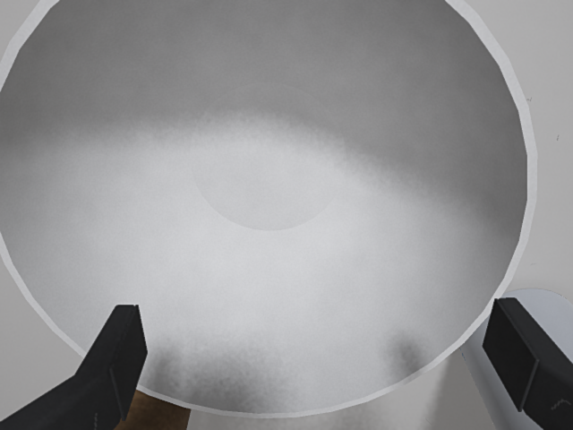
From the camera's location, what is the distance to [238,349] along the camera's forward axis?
8.49 inches

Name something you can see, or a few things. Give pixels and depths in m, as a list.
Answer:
- bowl (265, 189): 0.221 m

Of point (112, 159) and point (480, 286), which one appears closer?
point (480, 286)

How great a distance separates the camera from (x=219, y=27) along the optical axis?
0.575 feet

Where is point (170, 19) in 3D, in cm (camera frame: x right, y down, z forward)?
(-4.2, -7.0, 16.4)

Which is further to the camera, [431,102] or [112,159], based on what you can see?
[112,159]

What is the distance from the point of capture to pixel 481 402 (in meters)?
0.292

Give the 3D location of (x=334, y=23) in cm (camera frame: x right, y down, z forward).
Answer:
(1.8, -7.1, 16.9)

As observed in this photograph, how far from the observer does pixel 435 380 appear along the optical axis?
28.3 centimetres

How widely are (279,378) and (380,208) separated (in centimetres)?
9.1

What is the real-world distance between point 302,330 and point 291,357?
0.046ft

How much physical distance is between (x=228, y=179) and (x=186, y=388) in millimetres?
95

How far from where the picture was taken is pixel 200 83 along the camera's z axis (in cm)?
19.6

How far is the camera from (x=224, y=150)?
21.2 centimetres

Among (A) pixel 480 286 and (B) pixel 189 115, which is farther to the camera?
(B) pixel 189 115

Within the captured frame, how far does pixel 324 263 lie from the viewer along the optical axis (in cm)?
22.9

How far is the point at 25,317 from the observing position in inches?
10.37

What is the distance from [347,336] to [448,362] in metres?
0.100
